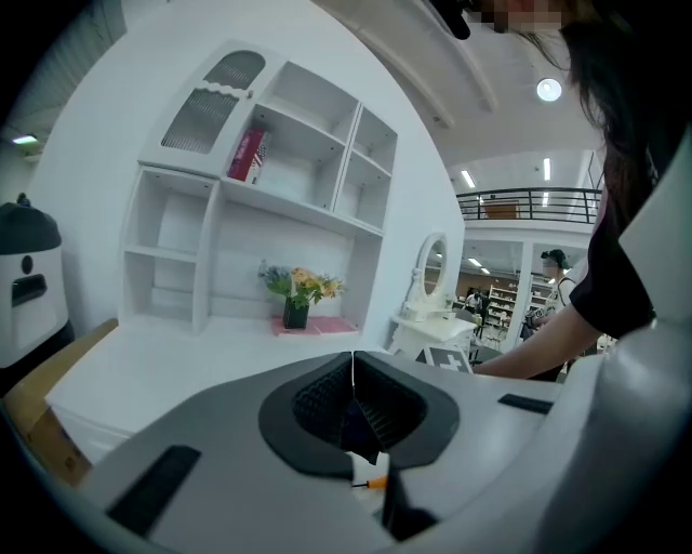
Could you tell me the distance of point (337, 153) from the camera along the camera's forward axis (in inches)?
24.83

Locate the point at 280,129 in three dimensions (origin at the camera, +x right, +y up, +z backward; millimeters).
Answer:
(-279, 597, -504)

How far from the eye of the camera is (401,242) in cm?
122.8

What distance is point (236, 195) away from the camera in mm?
505

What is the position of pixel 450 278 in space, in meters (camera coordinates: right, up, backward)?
(1.296, -0.040, -1.897)

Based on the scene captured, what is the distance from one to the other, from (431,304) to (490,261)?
180.76 inches

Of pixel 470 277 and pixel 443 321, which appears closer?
pixel 443 321

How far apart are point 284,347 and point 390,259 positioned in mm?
924

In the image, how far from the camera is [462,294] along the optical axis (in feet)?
17.85

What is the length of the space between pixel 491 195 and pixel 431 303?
4266 mm

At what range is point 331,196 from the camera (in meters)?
0.61

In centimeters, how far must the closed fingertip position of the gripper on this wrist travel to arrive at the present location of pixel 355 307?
77.0

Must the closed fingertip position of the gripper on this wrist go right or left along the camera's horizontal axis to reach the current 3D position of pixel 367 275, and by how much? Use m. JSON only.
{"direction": "right", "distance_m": 0.085}

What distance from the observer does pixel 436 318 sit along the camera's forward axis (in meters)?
1.48

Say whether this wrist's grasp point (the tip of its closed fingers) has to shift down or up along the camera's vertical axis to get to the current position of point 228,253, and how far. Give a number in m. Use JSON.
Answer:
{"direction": "up", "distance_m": 0.147}

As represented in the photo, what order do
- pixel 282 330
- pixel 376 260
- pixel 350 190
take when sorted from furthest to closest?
pixel 350 190
pixel 376 260
pixel 282 330

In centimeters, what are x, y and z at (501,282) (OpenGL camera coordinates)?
(574.2, -28.3, -485.3)

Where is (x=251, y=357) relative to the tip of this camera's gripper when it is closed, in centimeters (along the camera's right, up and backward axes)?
(-29.9, -19.2, -30.6)

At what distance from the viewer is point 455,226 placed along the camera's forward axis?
188.3 centimetres

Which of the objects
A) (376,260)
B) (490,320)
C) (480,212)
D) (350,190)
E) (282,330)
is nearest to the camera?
(282,330)

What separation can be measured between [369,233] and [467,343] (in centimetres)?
159.0

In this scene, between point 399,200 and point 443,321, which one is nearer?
point 399,200

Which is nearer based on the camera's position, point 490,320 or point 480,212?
point 480,212

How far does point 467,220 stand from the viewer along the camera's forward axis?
345.0cm

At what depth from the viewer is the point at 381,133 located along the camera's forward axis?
75.9 cm

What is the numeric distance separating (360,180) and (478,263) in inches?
220.31

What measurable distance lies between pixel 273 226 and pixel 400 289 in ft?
3.44
